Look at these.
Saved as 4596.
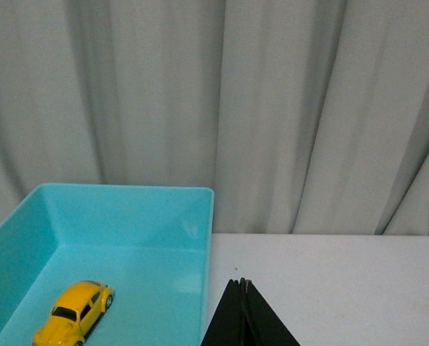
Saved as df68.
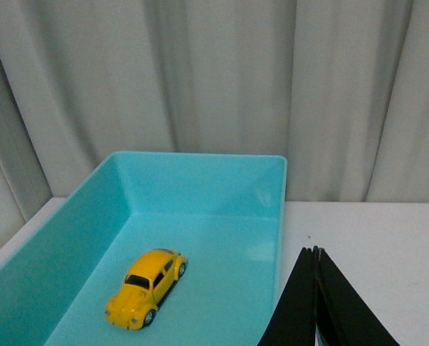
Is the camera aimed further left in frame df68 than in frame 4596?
Yes.
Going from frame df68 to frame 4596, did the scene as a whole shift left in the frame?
Yes.
